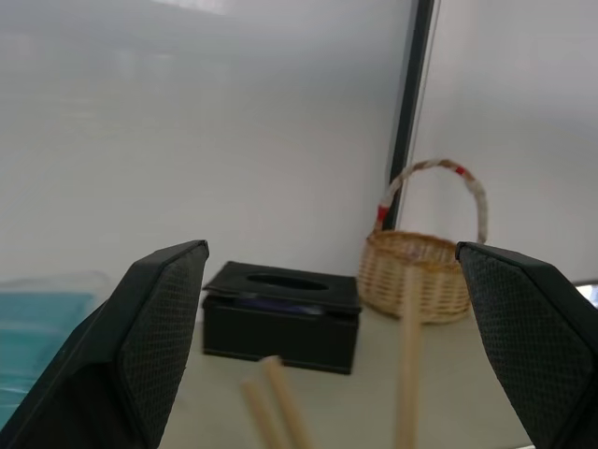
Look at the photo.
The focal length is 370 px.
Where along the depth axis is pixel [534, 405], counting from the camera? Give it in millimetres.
71mm
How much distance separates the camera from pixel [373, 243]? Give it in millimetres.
673mm
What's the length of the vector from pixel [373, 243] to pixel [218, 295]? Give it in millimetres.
301mm
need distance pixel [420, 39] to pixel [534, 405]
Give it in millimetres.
884mm
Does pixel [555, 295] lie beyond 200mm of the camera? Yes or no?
no
